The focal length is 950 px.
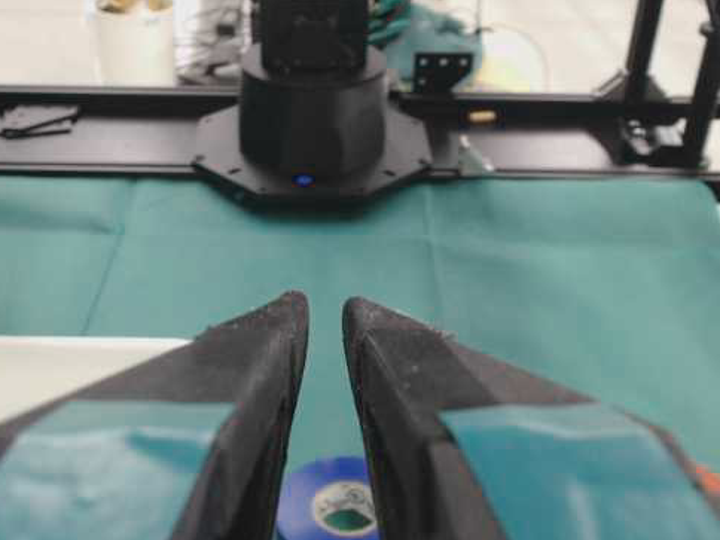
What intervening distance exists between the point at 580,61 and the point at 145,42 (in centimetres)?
156.6

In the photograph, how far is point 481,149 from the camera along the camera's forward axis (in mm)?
898

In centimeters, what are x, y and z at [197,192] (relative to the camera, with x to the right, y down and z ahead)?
(-13.8, -6.6, 79.8)

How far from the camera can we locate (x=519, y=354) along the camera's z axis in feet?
2.053

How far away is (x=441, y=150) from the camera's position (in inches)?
34.88

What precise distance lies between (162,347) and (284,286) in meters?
0.156

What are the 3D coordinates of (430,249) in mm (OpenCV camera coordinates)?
(54, -16, 736)

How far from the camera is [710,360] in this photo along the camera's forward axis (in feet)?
2.067

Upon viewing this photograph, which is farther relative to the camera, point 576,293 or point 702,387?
point 576,293

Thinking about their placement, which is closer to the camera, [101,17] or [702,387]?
[702,387]

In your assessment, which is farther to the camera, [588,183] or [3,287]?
[588,183]

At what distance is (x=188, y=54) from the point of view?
2728 millimetres

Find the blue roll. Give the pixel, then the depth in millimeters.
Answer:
(332,519), 496 millimeters

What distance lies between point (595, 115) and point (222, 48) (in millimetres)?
1968

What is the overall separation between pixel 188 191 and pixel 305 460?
341 mm

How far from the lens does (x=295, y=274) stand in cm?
69.5

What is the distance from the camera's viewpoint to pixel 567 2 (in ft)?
12.407

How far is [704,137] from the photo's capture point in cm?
91.1
